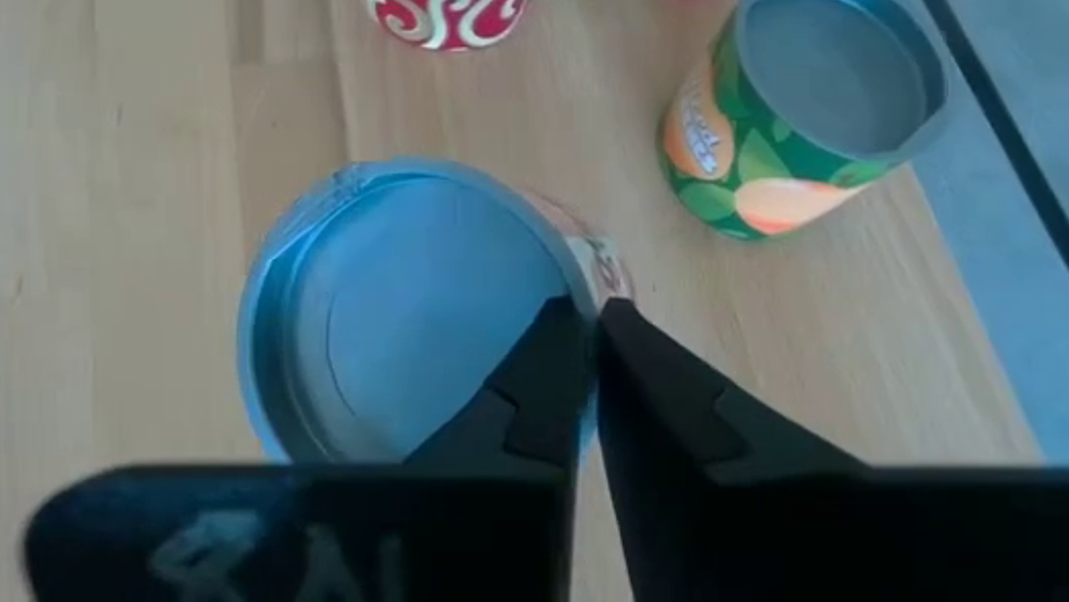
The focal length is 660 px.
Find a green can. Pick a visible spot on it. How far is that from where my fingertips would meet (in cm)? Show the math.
Where the fingertips would meet: pixel (584, 343), depth ≈ 10.9 cm
Green can: pixel (804, 109), depth ≈ 17.3 cm
Forward = object depth - fingertip depth = 17.3 - 10.9 = 6.4 cm
Right of the fingertips ≈ 6.4 cm
Down from the fingertips ≈ -5.0 cm
Straight-line distance = √(forward² + right² + down²) = √(6.4² + 6.4² + (-5.0)²) = 10.3 cm
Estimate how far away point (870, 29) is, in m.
0.190
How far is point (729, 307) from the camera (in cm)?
20.6
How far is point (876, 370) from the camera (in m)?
0.206
